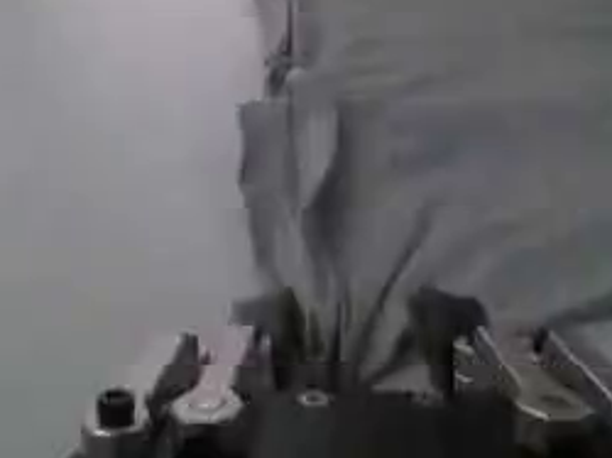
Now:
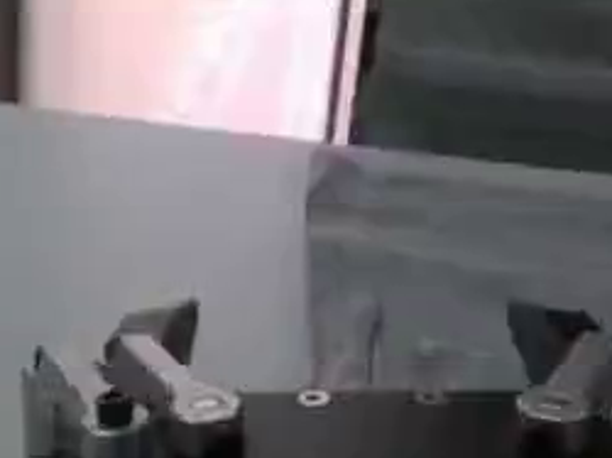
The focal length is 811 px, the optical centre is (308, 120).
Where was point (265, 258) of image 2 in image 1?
out of view
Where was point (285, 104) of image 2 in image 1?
out of view
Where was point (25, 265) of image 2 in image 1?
out of view
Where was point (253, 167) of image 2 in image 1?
out of view
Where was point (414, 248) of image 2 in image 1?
out of view
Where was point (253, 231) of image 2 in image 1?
out of view
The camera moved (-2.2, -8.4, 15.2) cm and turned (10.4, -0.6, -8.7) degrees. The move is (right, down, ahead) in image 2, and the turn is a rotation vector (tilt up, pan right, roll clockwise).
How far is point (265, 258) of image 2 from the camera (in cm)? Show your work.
Match in image 1: out of view, so can't triangulate
Estimated depth: about 38.3 cm
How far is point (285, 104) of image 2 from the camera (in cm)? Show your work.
Match in image 1: out of view, so can't triangulate
Estimated depth: about 169.3 cm
